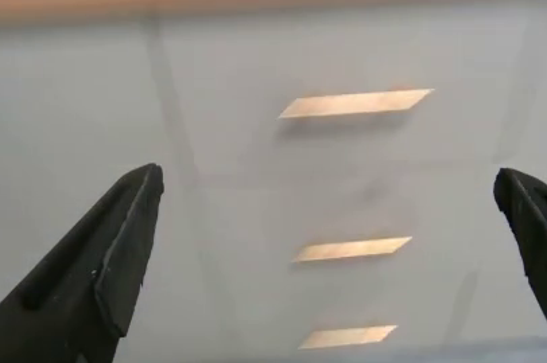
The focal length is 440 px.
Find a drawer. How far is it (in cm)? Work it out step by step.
Position in the image: (245, 61)
Endpoints: (178, 99), (511, 81)
Apparent span = sqrt((511 - 178)^2 + (99 - 81)^2) = 333 px
Actual span: about 39.4 cm
Depth = focal length * actual span / apparent span = 440 * 39.4 / 333 = 52.1 cm
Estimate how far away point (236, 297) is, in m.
0.718
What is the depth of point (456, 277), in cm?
74.6
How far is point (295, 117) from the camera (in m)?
0.524
